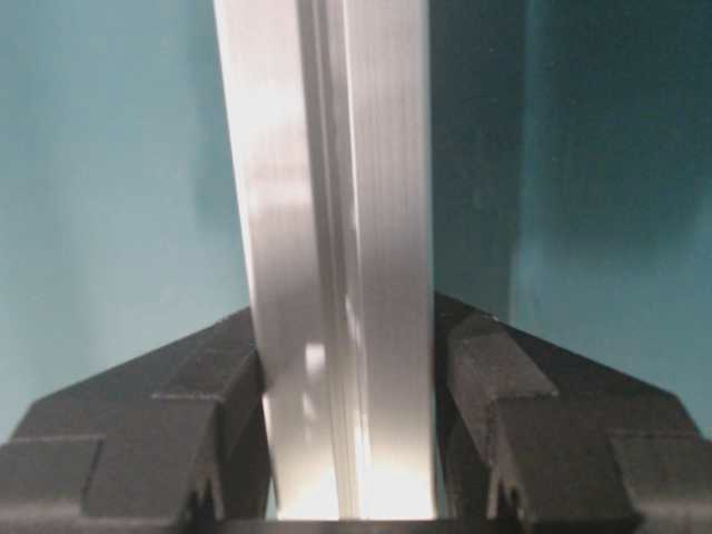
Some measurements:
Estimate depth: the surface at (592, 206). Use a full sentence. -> The image puts the surface at (592, 206) at a depth of 175 millimeters.
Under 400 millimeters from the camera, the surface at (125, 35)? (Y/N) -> Y
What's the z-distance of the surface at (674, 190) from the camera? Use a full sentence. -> Relative to the camera, the surface at (674, 190) sits at a depth of 172 millimeters.
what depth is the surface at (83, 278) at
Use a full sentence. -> The surface at (83, 278) is at a depth of 189 millimeters.
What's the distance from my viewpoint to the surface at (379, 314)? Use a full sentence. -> Looking through the camera, the surface at (379, 314) is about 115 millimeters away.
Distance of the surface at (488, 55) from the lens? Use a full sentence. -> In this image, the depth of the surface at (488, 55) is roughly 160 millimeters.
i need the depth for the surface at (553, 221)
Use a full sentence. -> The depth of the surface at (553, 221) is 177 millimeters.
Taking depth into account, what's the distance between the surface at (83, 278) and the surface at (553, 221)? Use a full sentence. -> The actual distance between the surface at (83, 278) and the surface at (553, 221) is close to 121 millimeters.
